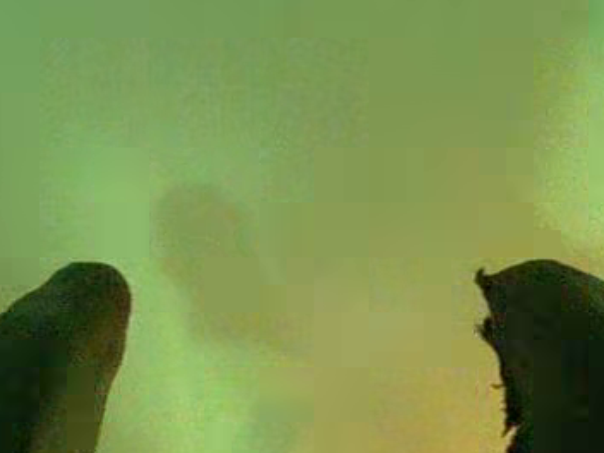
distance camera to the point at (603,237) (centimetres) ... 12.9
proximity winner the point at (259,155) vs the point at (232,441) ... point at (259,155)
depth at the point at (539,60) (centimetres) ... 11.0
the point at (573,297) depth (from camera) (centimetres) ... 9.0
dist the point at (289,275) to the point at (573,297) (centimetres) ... 6.9
